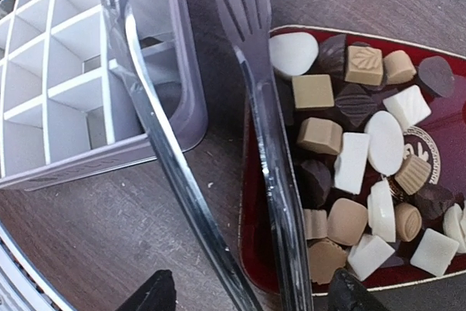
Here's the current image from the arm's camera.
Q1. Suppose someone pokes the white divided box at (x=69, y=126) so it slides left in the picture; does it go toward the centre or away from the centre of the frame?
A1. away from the centre

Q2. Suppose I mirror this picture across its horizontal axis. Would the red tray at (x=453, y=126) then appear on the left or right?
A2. right

